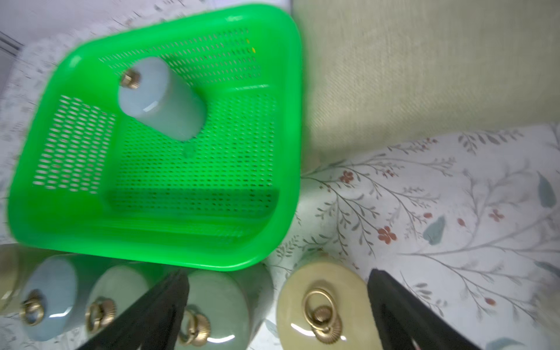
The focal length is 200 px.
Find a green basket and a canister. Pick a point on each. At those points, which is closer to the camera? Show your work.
Green basket: pixel (115, 191), depth ≈ 33.6 cm
Canister: pixel (57, 288), depth ≈ 21.2 cm
Compare the depths: 21.2 < 33.6
Closer: canister
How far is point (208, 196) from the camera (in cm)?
29.3
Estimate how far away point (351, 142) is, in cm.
18.3
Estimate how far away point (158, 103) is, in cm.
23.8
